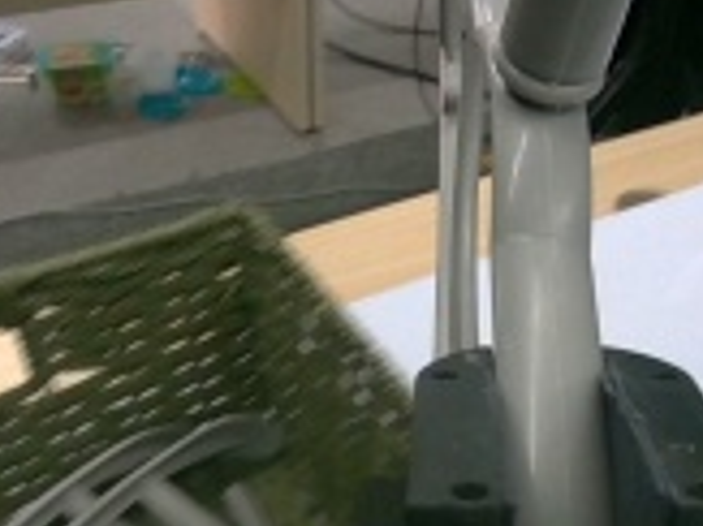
The camera sees the surface at <2, 286> at a depth of 13.1 inches.
The camera sees the surface at <342, 209> at a depth of 70.5 inches.
The camera sees the surface at <373, 92> at a depth of 84.9 inches.
The camera sees the surface at <446, 450> at a depth of 3.3 inches.
